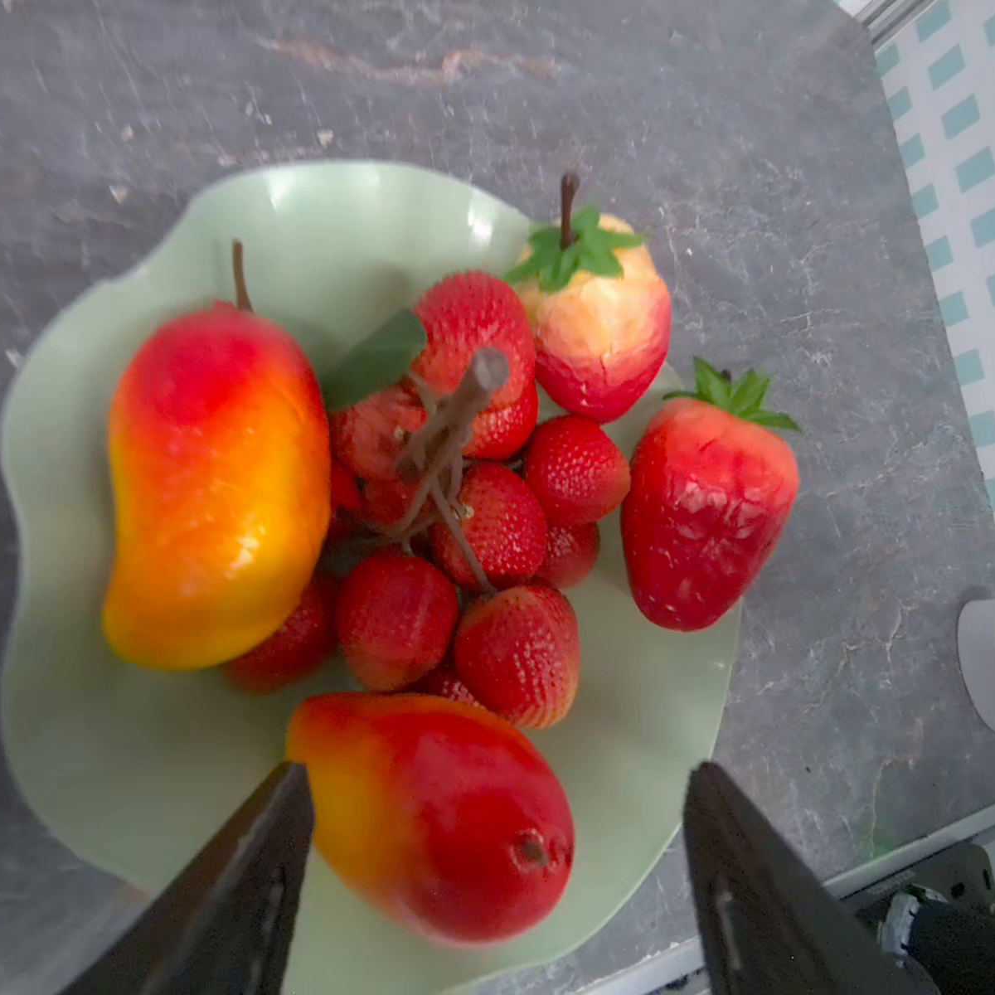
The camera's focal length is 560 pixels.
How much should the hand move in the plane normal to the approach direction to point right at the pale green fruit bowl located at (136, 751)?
Shift 0.082 metres left and 0.023 metres down.

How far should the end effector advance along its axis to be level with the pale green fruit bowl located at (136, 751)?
0.029 metres more.

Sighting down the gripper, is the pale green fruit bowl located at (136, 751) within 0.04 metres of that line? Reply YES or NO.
NO.

